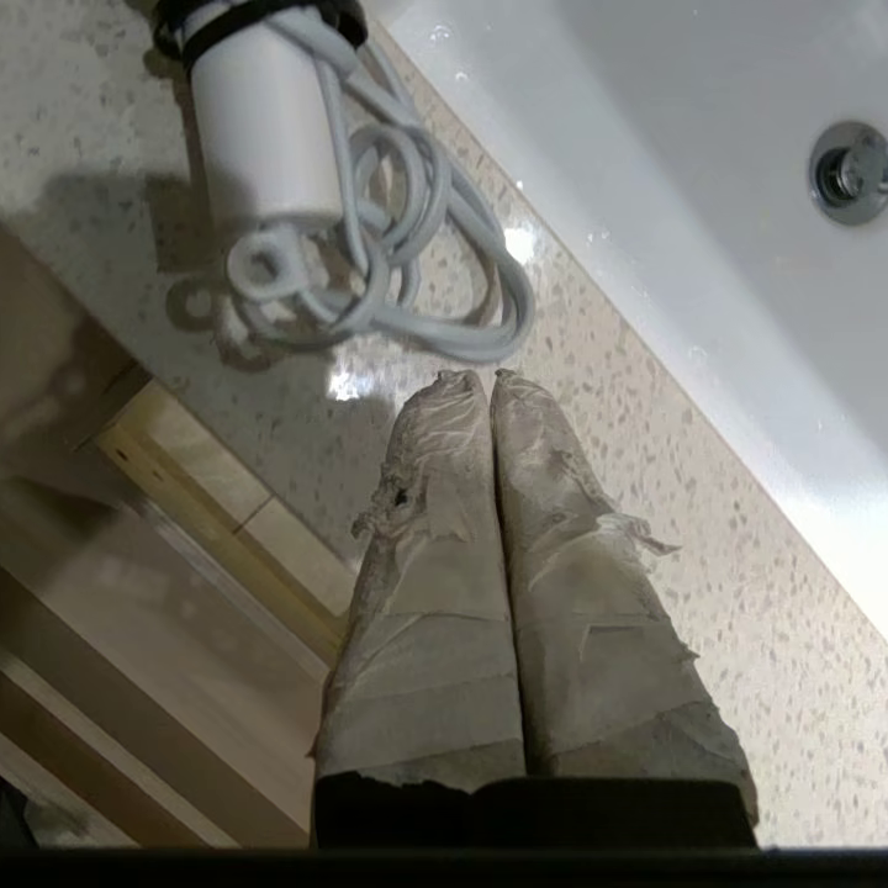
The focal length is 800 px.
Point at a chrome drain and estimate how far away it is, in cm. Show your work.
Position in the image: (849, 170)
Opposite edges: (852, 121), (852, 226)
Apparent size = 226 - 121 = 105 px
Physical size ≈ 6.2 cm
Distance from the camera = focal length × physical size / apparent size = 800 × 6.2 / 105 = 47.2 cm
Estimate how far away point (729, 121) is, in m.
0.458
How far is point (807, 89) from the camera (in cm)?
46.6
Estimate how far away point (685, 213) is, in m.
0.462
